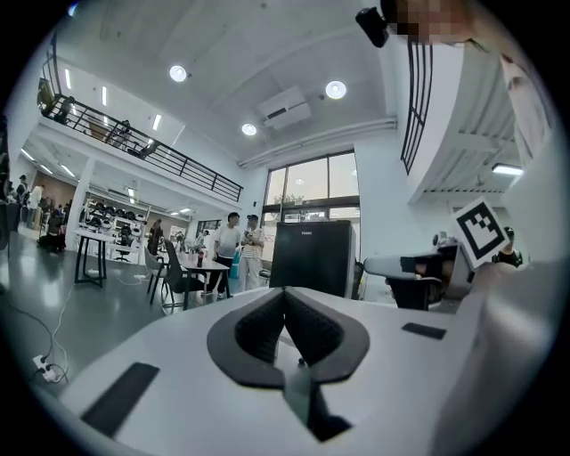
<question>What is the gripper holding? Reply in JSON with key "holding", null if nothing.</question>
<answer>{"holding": null}</answer>
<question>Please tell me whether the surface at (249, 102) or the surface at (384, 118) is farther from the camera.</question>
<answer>surface at (249, 102)</answer>
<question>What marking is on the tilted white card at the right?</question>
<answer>It has a black-and-white square marker pattern.</answer>
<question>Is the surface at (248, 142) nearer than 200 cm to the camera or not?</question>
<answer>No.</answer>
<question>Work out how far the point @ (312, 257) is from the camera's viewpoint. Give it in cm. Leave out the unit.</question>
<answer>62</answer>
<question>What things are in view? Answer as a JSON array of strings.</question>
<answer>["gripper", "white table", "black boxy object", "people", "chairs", "tables", "windows", "balcony railing", "ceiling lights", "black-and-white marker", "cables"]</answer>
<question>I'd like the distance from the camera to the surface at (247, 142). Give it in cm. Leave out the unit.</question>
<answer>509</answer>
